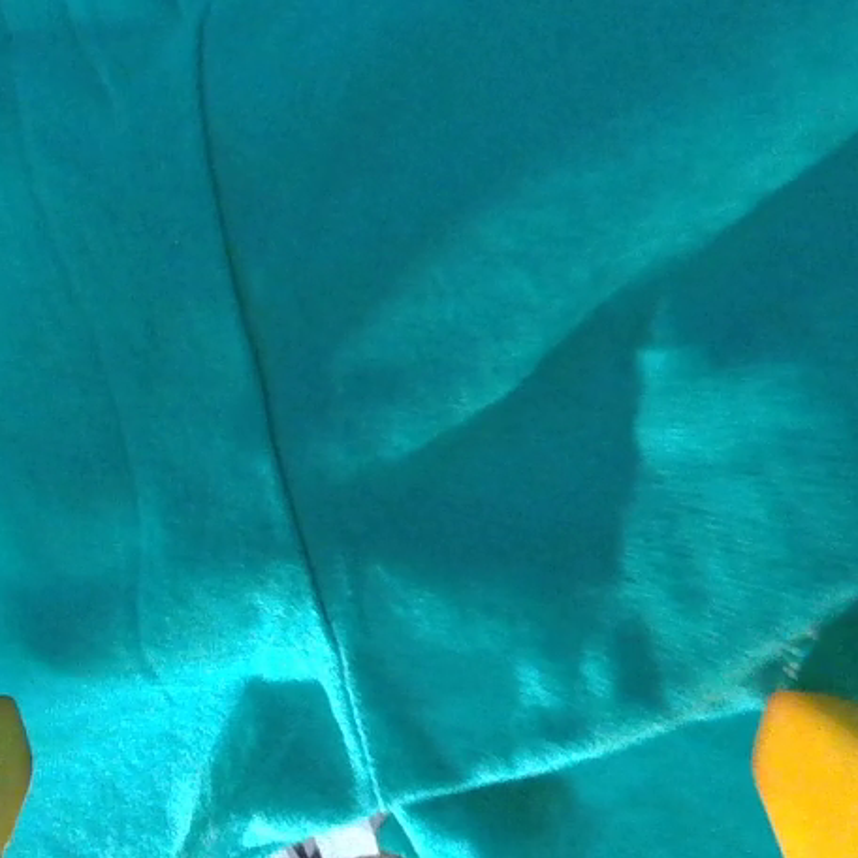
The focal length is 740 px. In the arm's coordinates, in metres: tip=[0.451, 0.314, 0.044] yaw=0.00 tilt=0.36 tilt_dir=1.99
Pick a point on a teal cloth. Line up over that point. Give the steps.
Teal cloth: pixel (397, 375)
Spot straight below the gripper: (398, 706)
Gap right in the image ≈ 0.001 m
Gap up in the image ≈ 0.045 m
Image right, in the arm's axes = (cos(yaw), sin(yaw)) = (cos(0.00), sin(0.00)) = (1.000, 0.000)
Image up, in the arm's axes = (-sin(yaw), cos(yaw)) = (0.000, 1.000)
Move = gap right × image right + gap up × image up = 0.001 × (1.000, 0.000) + 0.045 × (0.000, 1.000) = (0.001, 0.045) m
Target = tip + move = (0.451, 0.314) + (0.001, 0.045) = (0.452, 0.359) m
Length of the move = √(0.001² + 0.045²) = 0.045 m
Lined up already (within 0.02 m)? 0.045 ≥ 0.02, so no
